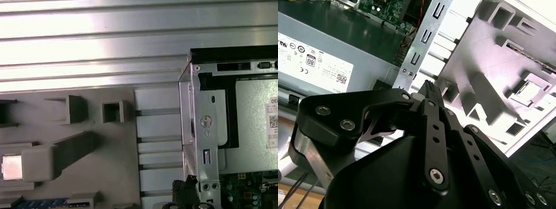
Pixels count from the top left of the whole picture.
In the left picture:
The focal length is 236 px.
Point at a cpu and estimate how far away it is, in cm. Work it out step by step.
Position in the image: (10, 167)
Edge pixels: (11, 155), (11, 179)
Size in pixels = 179 − 155 = 24 px
Physical size ≈ 3.4 cm
Distance = focal length × physical size / size in pixels = 236 × 3.4 / 24 = 33.4 cm
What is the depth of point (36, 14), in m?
0.353
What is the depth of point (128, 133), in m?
0.345
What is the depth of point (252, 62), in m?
0.186
